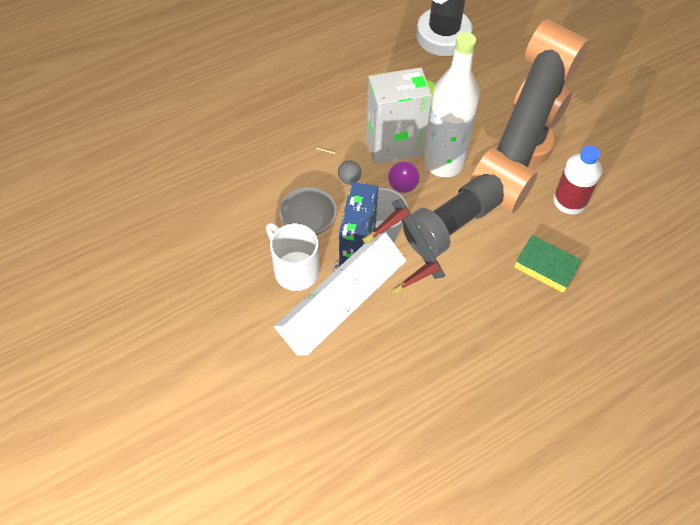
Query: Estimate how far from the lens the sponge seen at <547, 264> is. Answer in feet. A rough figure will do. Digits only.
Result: 4
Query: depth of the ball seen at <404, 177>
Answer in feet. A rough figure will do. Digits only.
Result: 5
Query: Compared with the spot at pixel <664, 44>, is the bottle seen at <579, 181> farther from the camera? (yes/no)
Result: No
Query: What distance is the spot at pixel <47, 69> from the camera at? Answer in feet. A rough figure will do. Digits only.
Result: 5
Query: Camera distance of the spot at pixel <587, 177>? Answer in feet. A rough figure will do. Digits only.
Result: 4
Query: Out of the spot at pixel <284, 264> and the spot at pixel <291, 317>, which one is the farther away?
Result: spot at pixel <284, 264>
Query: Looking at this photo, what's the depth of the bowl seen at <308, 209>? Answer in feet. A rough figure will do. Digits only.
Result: 5
